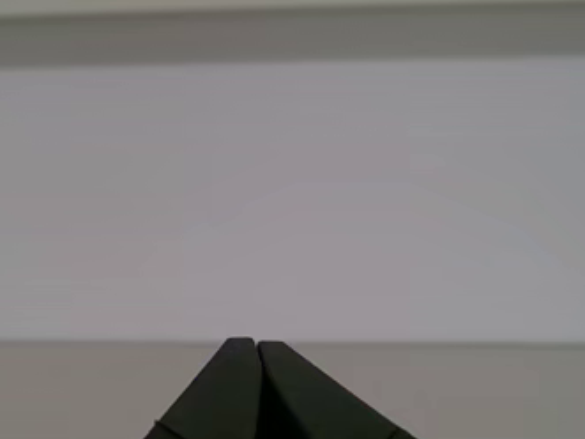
**Question:** Range to the spot at (379, 408), in inches?
**Answer:** 20.9 inches

**Question:** Range to the spot at (179, 268), in inches?
**Answer:** 21.7 inches

**Question:** Range to the spot at (414, 252), in inches?
**Answer:** 22.0 inches

**Question:** Range to the spot at (156, 261), in inches?
**Answer:** 21.5 inches

